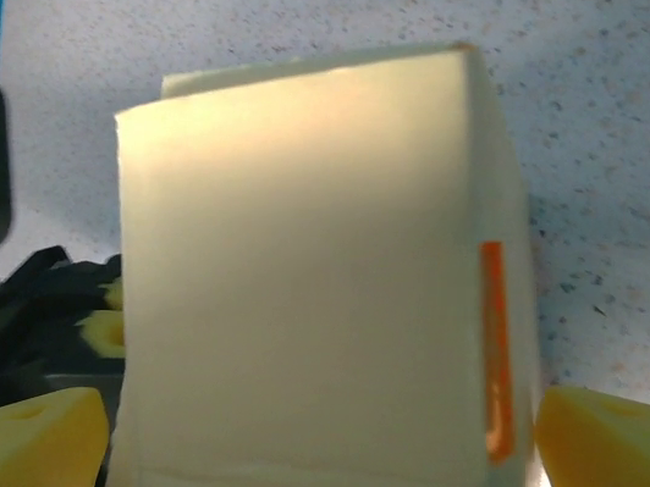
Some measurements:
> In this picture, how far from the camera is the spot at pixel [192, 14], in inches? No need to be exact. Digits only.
12
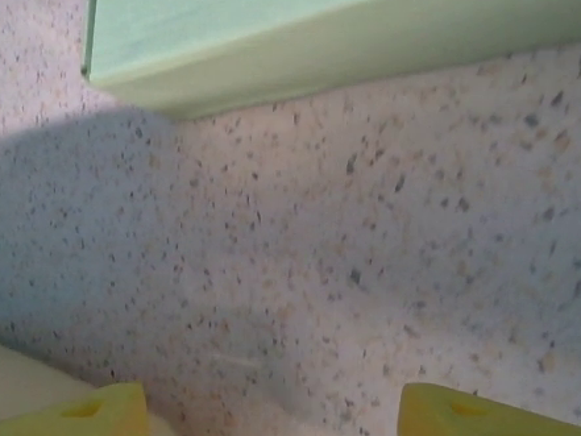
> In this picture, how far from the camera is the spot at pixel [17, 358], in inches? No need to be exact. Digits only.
9
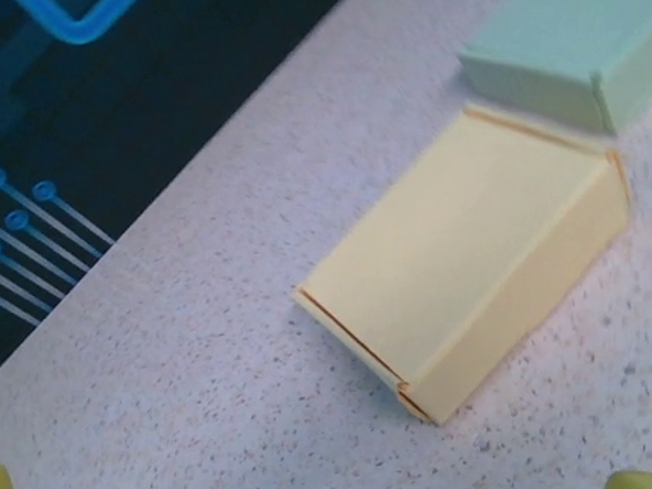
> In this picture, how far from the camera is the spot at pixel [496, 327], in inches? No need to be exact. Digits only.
11
